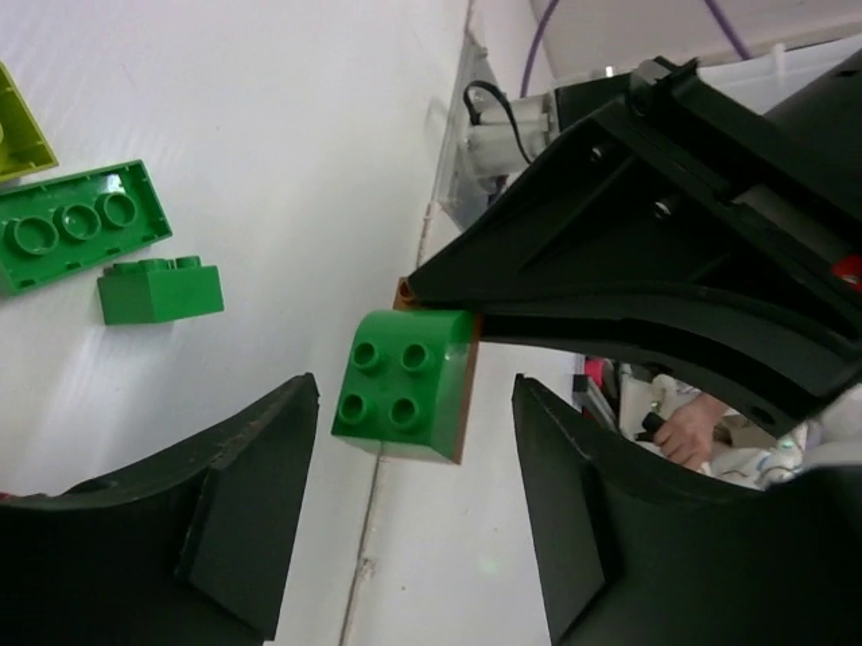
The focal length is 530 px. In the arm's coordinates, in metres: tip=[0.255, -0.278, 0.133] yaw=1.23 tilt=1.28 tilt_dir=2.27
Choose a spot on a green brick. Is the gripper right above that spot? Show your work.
Green brick: pixel (398, 384)
Where the gripper would land: (412, 389)
Error right in the picture ≈ -0.003 m
Error up in the picture ≈ 0.002 m
Picture right, in the arm's axes = (cos(yaw), sin(yaw)) = (cos(1.23), sin(1.23)) = (0.334, 0.942)
Picture up, in the arm's axes = (-sin(yaw), cos(yaw)) = (-0.942, 0.334)
Move = error right × picture right + error up × picture up = -0.003 × (0.334, 0.942) + 0.002 × (-0.942, 0.334) = (-0.003, -0.002) m
Target = tip + move = (0.255, -0.278) + (-0.003, -0.002) = (0.252, -0.280) m
Distance to move = √((-0.003)² + (-0.002)²) = 0.004 m
Lined up (within 0.02 m)? 0.004 < 0.02, so yes
